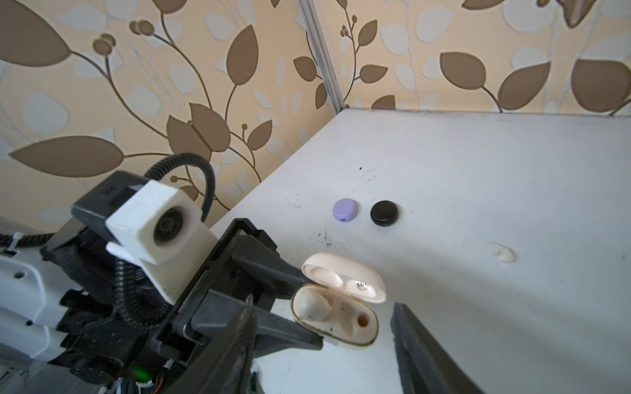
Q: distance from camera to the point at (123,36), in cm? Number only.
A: 45.6
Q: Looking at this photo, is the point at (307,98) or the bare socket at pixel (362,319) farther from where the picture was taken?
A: point at (307,98)
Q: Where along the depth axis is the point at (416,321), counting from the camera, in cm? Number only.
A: 8.2
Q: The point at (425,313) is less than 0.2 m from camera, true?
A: No
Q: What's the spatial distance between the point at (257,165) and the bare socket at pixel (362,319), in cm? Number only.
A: 65.8
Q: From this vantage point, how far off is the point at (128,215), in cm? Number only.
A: 10.6
